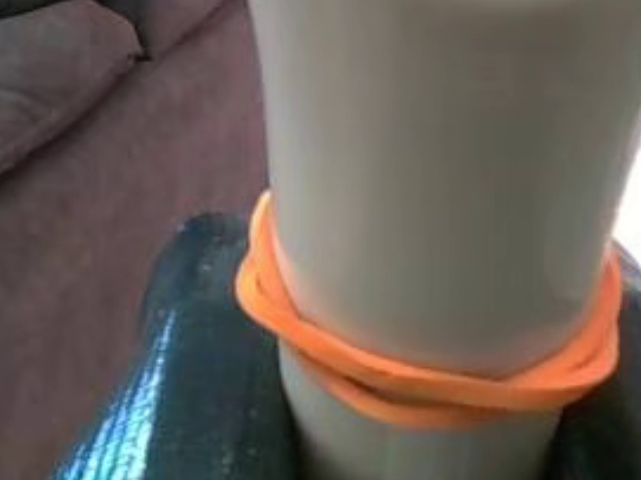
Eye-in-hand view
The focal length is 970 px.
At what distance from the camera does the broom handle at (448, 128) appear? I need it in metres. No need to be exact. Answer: It's 0.07 m away.
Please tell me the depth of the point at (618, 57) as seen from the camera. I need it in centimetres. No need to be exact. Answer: Maybe 7 cm.
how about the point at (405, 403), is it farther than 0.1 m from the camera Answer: no
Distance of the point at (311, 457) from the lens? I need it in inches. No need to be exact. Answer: The depth is 3 in.
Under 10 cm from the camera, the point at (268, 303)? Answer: yes
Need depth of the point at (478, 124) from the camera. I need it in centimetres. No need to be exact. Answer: Around 7 cm.
